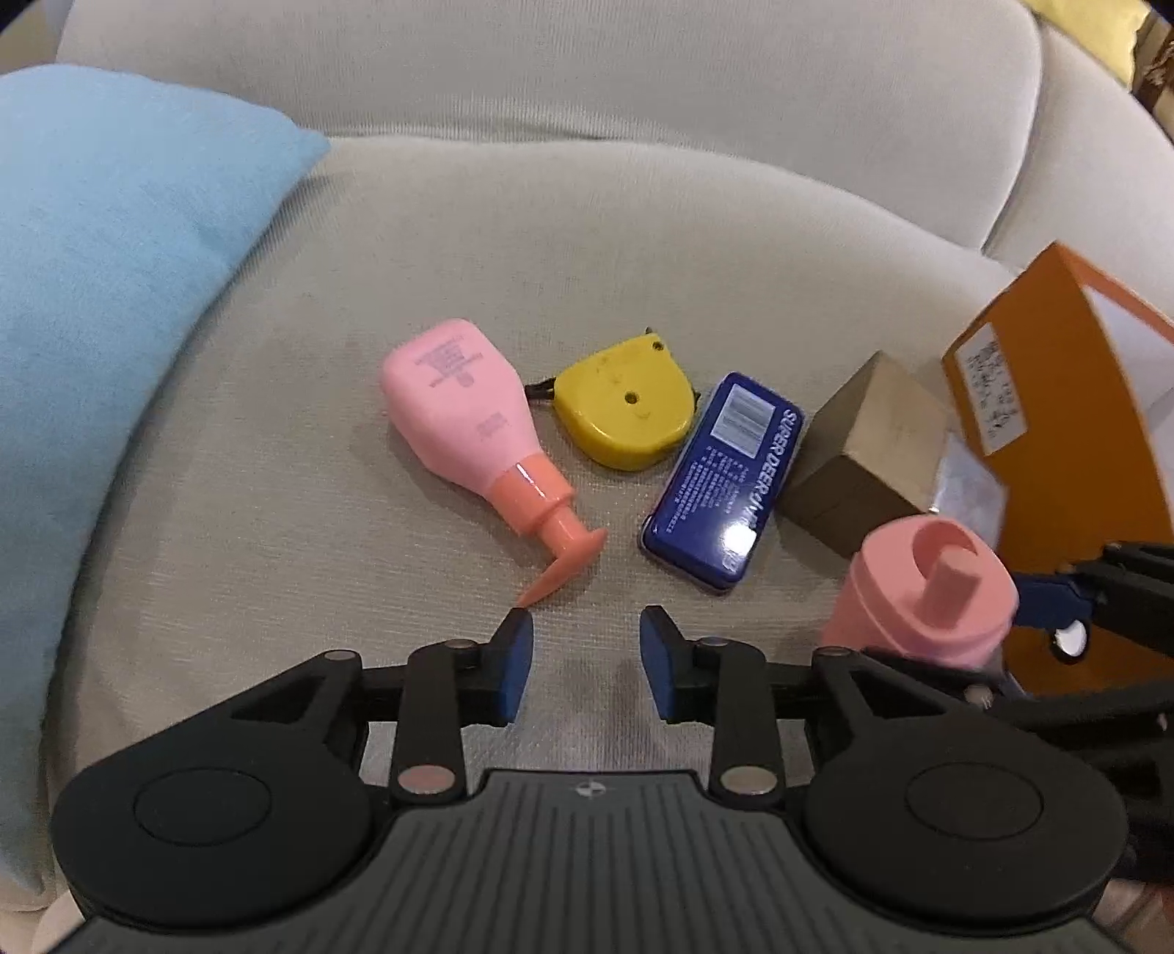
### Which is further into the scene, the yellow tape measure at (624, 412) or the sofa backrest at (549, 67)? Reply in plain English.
Comparing how far the yellow tape measure at (624, 412) and the sofa backrest at (549, 67) are from the camera, the farther is the sofa backrest.

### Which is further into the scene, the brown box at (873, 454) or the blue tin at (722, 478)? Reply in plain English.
Comparing how far the brown box at (873, 454) and the blue tin at (722, 478) are from the camera, the farther is the blue tin.

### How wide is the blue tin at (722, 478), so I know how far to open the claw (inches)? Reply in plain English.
A grasp on the blue tin at (722, 478) requires a jaw opening of about 1.6 inches.

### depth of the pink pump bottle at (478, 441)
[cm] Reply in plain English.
The distance from the camera to the pink pump bottle at (478, 441) is 16.5 centimeters.

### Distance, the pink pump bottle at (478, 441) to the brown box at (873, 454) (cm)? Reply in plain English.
The estimated distance from the brown box at (873, 454) to the pink pump bottle at (478, 441) is 13.0 centimeters.

